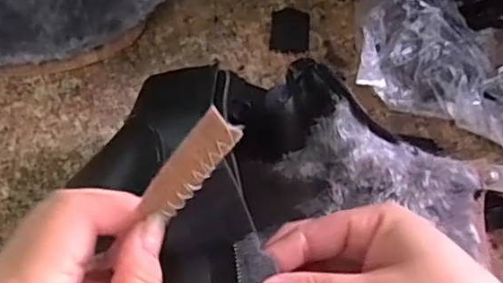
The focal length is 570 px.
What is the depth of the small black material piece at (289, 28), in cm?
41.7
